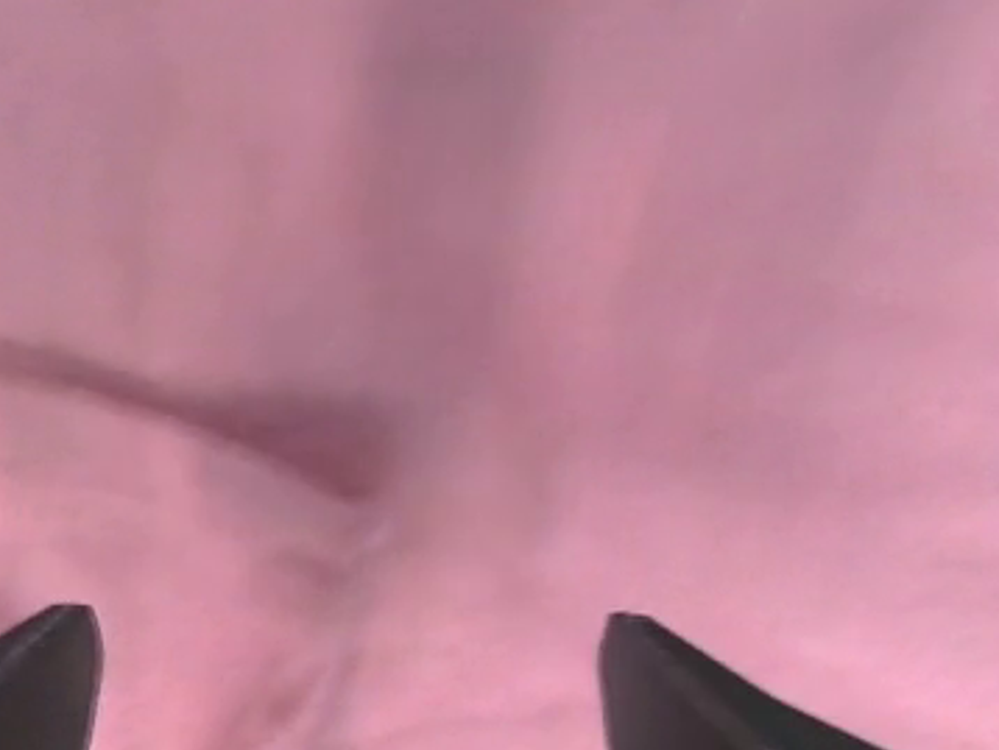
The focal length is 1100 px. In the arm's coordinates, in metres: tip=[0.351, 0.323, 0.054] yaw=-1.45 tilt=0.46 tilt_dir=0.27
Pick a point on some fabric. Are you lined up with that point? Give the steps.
Fabric: at (361, 260)
Going straight down, the gripper lands at: (360, 525)
Error right in the picture ~ -0.001 m
Error up in the picture ~ 0.044 m
Picture right, in the arm's axes = (cos(yaw), sin(yaw)) = (cos(-1.45), sin(-1.45)) = (0.121, -0.993)
Picture up, in the arm's axes = (-sin(yaw), cos(yaw)) = (0.993, 0.121)
Move = error right * picture right + error up * picture up = -0.001 * (0.121, -0.993) + 0.044 * (0.993, 0.121) = (0.044, 0.006) m
Goal = tip + move = (0.351, 0.323) + (0.044, 0.006) = (0.395, 0.329) m
Distance to move = sqrt(0.044**2 + 0.006**2) = 0.044 m
Lined up (within 0.02 m)? 0.044 >= 0.02, so no
